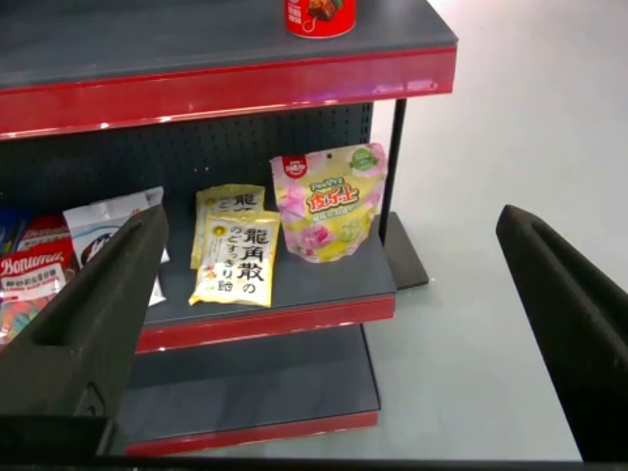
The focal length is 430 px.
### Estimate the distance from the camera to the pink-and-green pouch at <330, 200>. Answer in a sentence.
It's 0.666 m away.

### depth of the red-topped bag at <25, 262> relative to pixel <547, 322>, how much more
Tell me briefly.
0.597 m more distance.

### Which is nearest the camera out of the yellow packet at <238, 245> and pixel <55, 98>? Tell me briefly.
Pixel <55, 98>, by the look of it.

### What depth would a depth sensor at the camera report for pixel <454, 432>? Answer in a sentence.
That's 1.066 m.

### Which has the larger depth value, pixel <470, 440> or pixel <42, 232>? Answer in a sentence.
Pixel <470, 440> is deeper.

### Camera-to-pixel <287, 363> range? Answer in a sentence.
It's about 1.056 m away.

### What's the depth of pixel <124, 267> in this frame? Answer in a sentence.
It's 0.098 m away.

